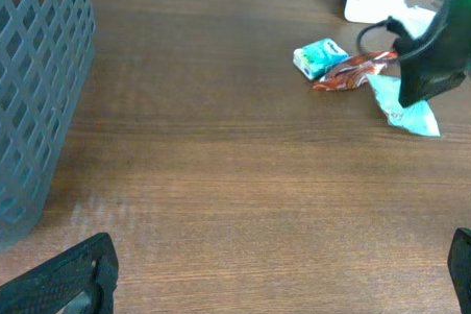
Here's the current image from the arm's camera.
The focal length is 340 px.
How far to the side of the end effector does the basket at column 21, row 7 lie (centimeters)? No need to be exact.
Roughly 22 cm to the left.
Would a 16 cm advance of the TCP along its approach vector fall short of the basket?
Yep
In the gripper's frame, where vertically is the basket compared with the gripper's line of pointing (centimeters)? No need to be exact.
Jog 4 cm up.
